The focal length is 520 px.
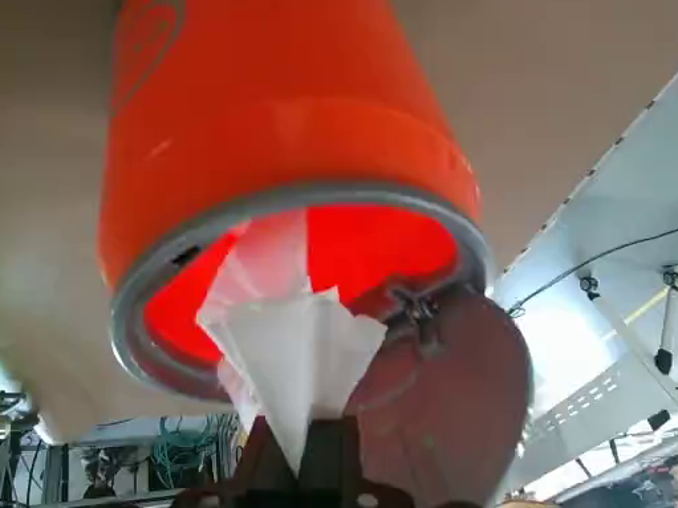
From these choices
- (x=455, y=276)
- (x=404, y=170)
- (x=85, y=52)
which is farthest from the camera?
(x=85, y=52)

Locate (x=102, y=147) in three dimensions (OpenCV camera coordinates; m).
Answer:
(-0.170, -0.076, 0.371)

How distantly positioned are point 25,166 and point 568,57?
407 mm

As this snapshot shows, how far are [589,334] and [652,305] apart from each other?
441 millimetres

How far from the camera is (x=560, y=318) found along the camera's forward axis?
2.395 meters

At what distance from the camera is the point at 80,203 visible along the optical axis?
0.405 meters

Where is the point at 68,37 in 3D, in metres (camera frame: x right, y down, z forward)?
(-0.161, -0.129, 0.310)

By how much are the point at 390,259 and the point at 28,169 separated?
0.288m

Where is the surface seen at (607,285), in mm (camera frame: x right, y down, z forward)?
(1218, 145, 2317)

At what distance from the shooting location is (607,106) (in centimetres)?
43.4

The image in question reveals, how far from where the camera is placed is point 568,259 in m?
2.098

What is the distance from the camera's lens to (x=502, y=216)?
52.2cm

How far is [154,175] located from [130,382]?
51.0cm

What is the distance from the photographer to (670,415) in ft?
7.215

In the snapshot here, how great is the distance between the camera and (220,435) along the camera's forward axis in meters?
2.330

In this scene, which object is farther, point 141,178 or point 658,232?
point 658,232

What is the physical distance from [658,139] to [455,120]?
158.4cm

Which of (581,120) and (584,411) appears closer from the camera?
(581,120)

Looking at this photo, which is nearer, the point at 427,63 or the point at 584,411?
the point at 427,63

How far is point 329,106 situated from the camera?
0.178 metres

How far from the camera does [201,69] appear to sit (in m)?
0.196

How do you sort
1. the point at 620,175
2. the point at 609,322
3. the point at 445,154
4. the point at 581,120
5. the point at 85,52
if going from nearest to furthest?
the point at 445,154
the point at 85,52
the point at 581,120
the point at 620,175
the point at 609,322

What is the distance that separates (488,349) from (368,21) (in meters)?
0.153
